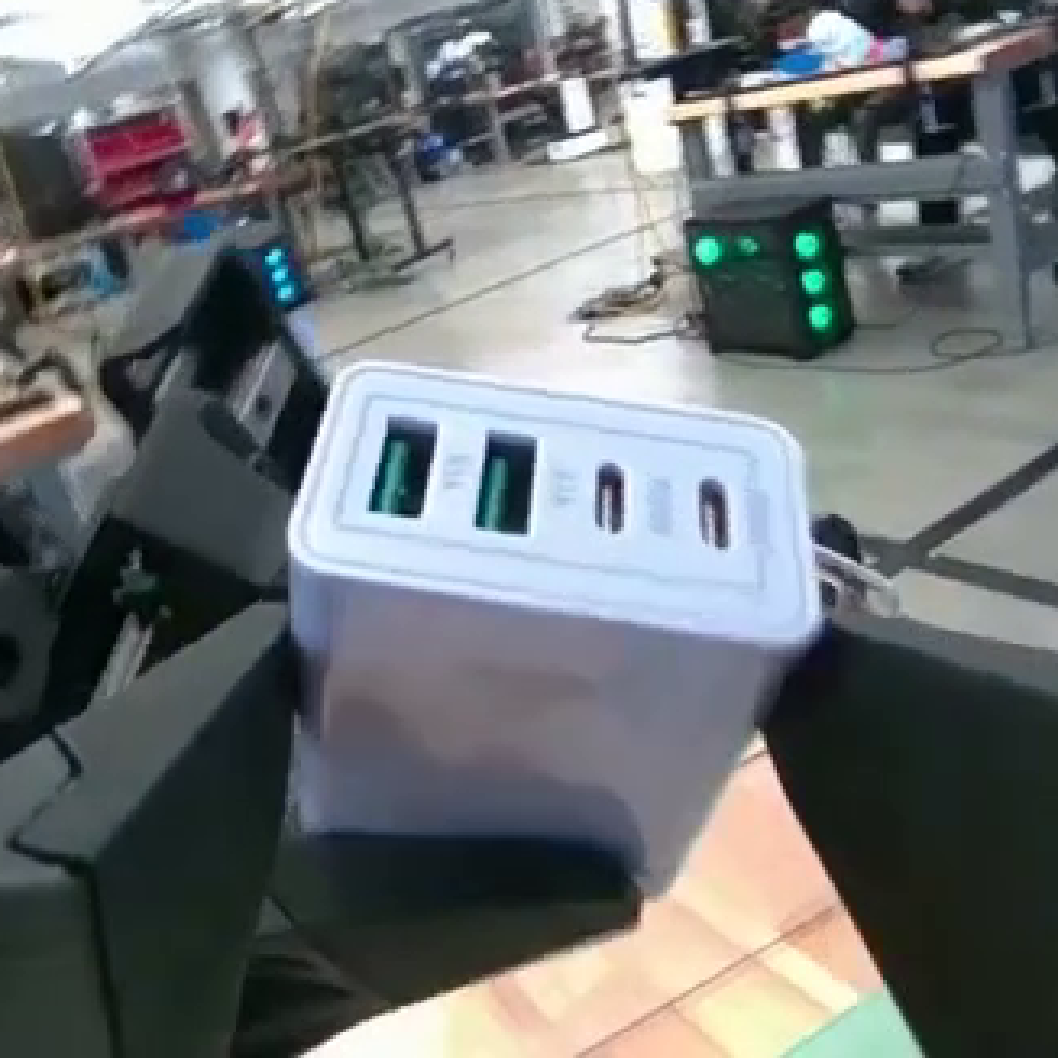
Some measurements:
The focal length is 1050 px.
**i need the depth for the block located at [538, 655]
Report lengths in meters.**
0.091 meters

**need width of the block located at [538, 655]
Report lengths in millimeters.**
43 millimeters

